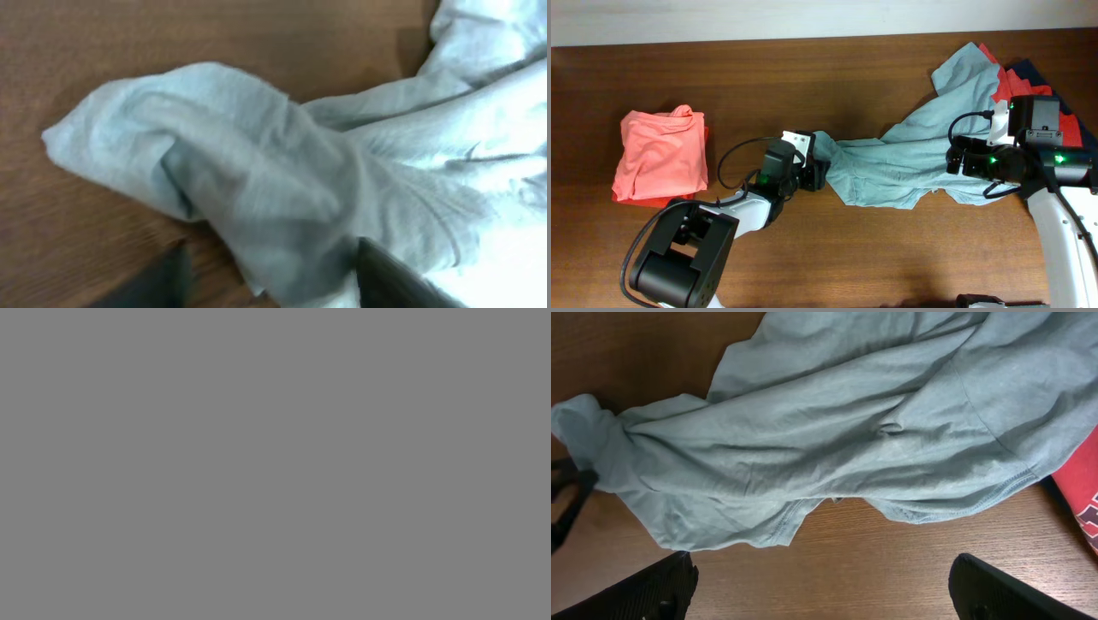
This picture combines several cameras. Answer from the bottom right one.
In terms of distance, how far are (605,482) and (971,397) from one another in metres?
0.414

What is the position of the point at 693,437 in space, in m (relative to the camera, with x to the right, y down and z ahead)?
(-0.151, -0.033, 0.325)

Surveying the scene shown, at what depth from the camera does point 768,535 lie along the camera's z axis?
313mm

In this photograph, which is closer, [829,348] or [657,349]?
[829,348]

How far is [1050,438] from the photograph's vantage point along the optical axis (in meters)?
0.244

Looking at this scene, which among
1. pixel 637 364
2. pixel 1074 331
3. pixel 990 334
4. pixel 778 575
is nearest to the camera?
pixel 1074 331

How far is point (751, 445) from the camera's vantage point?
31.4cm

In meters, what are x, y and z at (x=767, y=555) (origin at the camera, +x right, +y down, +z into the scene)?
(-0.062, 0.102, 0.314)

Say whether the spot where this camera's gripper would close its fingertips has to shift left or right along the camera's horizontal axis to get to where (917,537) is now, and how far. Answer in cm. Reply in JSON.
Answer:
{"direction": "right", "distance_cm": 10.0}

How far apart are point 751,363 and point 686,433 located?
11.1 centimetres

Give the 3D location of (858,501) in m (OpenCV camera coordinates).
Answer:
(0.040, 0.039, 0.297)

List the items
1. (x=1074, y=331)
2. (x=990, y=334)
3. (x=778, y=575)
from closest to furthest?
(x=1074, y=331) < (x=990, y=334) < (x=778, y=575)

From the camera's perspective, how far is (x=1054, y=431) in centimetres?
24.3

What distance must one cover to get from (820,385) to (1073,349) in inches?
8.85

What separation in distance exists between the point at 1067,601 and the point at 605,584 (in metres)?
0.521

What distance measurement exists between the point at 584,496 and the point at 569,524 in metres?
0.030

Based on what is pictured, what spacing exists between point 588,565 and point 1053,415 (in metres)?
0.545

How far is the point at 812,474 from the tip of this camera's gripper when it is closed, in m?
0.211

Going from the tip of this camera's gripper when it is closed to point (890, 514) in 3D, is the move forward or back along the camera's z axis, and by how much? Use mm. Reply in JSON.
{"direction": "forward", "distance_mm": 197}

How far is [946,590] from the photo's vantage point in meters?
0.286

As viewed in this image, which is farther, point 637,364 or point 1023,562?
point 637,364

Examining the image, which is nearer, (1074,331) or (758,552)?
(1074,331)

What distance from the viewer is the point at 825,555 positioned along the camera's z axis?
11.98 inches

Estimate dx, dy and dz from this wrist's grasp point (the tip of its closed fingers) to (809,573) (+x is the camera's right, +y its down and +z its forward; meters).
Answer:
(-0.014, 0.086, 0.213)

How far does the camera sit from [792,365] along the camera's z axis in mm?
305

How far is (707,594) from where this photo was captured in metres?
0.327

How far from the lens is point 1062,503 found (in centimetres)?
26.7
